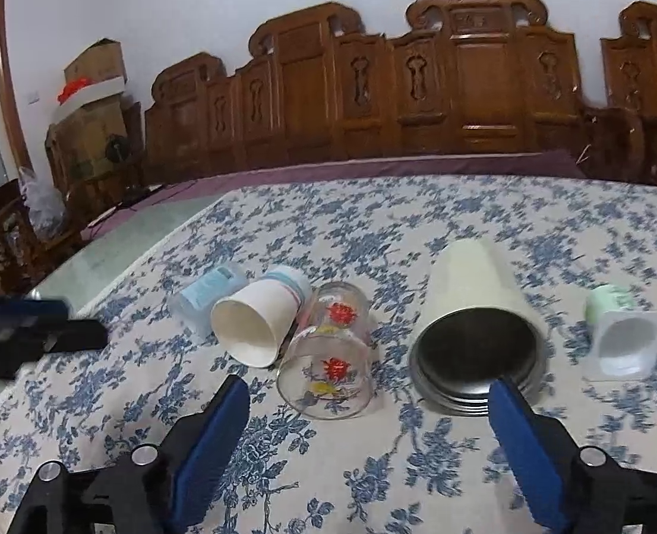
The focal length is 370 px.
The point at (561, 27) vs the point at (272, 116), which is nearer the lens?
=> Should be the point at (561, 27).
what is distance of the point at (389, 395) to the camera
Measure in centimeters.
=> It's about 26.0 cm away.
What is the Euclidean distance between the point at (466, 283) and the point at (389, 395)? Measure in centimeters.
=> Somewhere around 10.4 cm.
Could you estimate how far the point at (160, 151) is from the camera? Measure in centimeters.
=> Estimated at 182.9 cm.
Let me check the distance from the point at (380, 283) to the point at (272, 116). Measure in centimeters.
=> Estimated: 130.6 cm.
What distance is the point at (466, 283) from the camera at? Measure in centimeters.
=> It's 22.3 cm away.
The point at (237, 507) and the point at (380, 283): which one is nearer to the camera?
=> The point at (237, 507) is closer.
